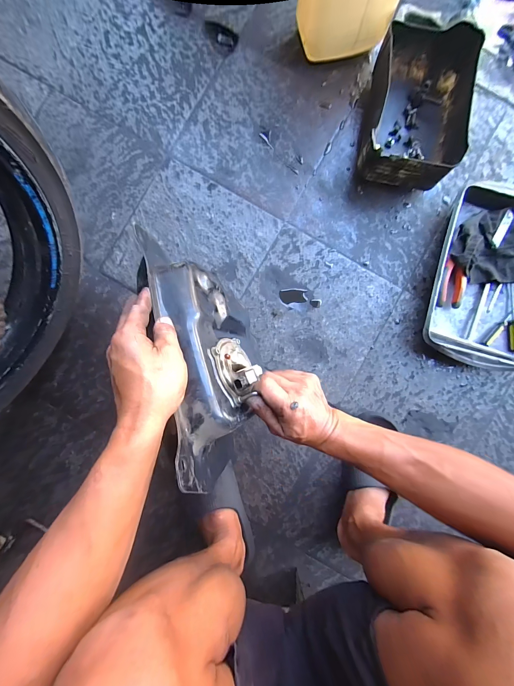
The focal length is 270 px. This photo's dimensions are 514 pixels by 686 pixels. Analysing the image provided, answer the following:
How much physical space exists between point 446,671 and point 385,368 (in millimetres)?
457

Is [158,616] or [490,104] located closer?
[158,616]

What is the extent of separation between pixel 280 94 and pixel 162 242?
41.4cm

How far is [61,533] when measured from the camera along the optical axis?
21.1 cm

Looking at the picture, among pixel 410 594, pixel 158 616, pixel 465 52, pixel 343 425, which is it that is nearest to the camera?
pixel 158 616

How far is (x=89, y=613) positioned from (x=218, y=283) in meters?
0.351

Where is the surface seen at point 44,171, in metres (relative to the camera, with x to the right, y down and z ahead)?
(-0.279, -0.225, 0.351)

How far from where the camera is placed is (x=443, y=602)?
7.99 inches

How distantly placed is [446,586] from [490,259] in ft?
1.984

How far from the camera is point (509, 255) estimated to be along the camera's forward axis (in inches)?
21.16

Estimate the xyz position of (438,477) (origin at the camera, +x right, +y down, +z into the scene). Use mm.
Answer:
(187, 138, 274)

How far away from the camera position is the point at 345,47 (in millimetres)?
545

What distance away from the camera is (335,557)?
56.1cm

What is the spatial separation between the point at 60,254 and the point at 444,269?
0.709m

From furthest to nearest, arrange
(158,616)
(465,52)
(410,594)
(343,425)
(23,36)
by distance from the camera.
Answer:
(23,36) > (465,52) > (343,425) > (410,594) > (158,616)

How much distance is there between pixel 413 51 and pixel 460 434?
79.5cm

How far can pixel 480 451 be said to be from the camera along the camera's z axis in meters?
0.563

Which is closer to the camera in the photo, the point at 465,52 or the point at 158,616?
the point at 158,616

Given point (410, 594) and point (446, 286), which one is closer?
point (410, 594)

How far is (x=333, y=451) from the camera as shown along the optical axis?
0.337m

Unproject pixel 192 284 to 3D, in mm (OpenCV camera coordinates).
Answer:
(-83, -75, 343)

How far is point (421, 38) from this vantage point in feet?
1.723

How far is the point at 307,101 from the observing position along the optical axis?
58.3 centimetres
